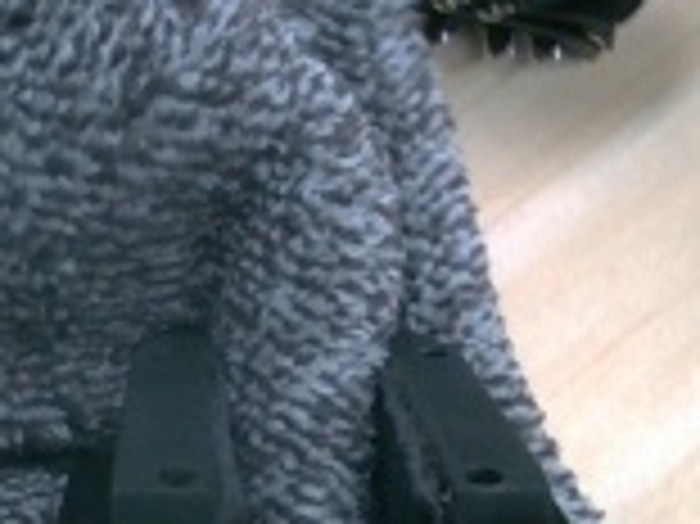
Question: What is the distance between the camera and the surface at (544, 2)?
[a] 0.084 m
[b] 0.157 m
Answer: [b] 0.157 m

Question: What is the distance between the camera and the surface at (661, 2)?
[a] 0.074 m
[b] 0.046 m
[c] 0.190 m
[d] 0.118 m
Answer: [c] 0.190 m

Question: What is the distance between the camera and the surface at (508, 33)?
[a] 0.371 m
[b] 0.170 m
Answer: [b] 0.170 m

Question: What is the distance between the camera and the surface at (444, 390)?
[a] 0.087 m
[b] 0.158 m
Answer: [a] 0.087 m

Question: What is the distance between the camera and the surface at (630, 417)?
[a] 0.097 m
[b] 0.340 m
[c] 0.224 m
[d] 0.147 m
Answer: [d] 0.147 m

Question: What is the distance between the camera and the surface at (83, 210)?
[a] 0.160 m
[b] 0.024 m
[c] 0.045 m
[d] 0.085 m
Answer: [d] 0.085 m

